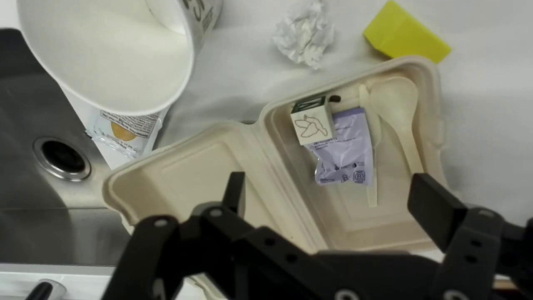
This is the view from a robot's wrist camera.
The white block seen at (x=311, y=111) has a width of 3.3 cm.
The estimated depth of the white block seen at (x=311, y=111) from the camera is 25.1 cm.
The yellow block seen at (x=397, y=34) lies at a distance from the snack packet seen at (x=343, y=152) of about 11.1 cm.
